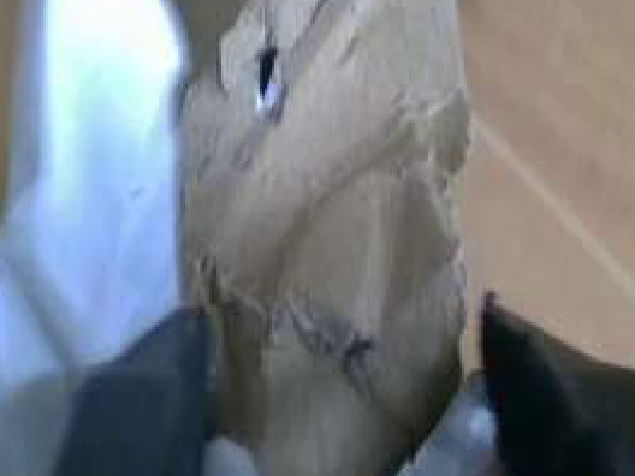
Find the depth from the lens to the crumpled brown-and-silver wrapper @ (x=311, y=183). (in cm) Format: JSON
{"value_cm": 14.5}
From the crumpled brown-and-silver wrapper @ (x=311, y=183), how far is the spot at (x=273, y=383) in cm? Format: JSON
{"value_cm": 2.9}
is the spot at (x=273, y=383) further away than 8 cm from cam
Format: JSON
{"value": true}
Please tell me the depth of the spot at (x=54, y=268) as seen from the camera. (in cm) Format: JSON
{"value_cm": 12.7}
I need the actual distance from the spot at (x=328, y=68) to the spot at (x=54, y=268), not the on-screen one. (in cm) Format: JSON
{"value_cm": 5.7}
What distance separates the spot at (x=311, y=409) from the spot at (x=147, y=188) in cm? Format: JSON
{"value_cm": 4.1}
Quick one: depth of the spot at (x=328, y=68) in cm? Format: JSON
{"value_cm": 14.9}
